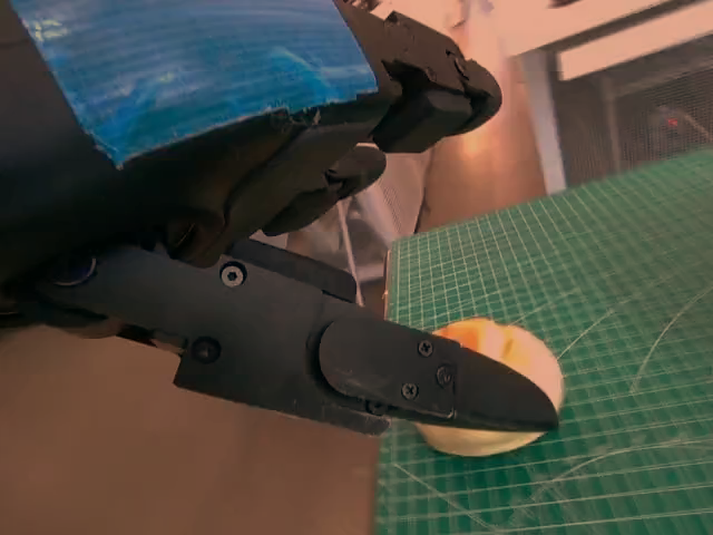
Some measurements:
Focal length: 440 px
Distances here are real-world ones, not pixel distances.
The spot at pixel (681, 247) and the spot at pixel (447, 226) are 7.4 inches apart.
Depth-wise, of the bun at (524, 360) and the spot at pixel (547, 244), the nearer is the bun at (524, 360).
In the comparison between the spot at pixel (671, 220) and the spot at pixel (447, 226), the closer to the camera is the spot at pixel (671, 220).
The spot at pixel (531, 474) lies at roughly 7.8 inches from the camera.
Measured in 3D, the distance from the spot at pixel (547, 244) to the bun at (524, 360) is 6.0 inches.
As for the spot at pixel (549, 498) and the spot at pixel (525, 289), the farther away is the spot at pixel (525, 289).
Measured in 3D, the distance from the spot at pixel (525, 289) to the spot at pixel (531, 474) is 5.3 inches.
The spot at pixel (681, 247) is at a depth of 10.7 inches.
